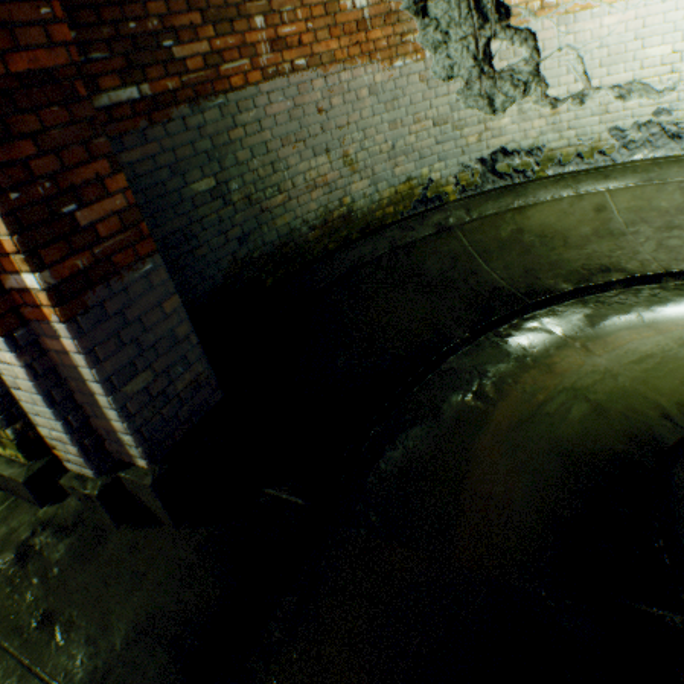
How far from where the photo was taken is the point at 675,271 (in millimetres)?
4140

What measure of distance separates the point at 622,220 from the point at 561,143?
1.06m

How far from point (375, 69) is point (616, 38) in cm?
241

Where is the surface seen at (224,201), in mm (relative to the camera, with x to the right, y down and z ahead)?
(-955, -1164, 3971)

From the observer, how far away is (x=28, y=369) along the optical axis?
2640 mm

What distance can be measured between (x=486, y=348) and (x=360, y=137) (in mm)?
2368

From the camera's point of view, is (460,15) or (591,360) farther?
(460,15)

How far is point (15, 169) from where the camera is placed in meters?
2.20

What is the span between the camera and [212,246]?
3979mm

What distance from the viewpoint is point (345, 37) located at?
13.6ft

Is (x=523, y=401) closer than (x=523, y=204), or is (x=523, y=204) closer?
(x=523, y=401)

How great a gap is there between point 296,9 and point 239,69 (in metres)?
0.74

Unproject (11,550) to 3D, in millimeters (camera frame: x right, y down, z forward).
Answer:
(-1798, 1122, 2897)

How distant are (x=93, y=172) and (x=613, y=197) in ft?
16.2

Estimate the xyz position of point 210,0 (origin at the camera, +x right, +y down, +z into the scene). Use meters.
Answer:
(-0.96, -2.51, 3.42)

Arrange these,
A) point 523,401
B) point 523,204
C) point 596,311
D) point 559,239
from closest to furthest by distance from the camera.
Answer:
point 523,401
point 596,311
point 559,239
point 523,204

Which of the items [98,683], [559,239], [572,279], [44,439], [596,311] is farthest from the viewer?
[559,239]

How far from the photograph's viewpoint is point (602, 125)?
486 centimetres

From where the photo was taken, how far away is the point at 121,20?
3.05m

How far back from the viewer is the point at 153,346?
2915 mm

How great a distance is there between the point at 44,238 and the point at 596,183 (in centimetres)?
520

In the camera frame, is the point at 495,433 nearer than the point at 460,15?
Yes

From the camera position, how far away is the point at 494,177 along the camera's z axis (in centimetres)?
525
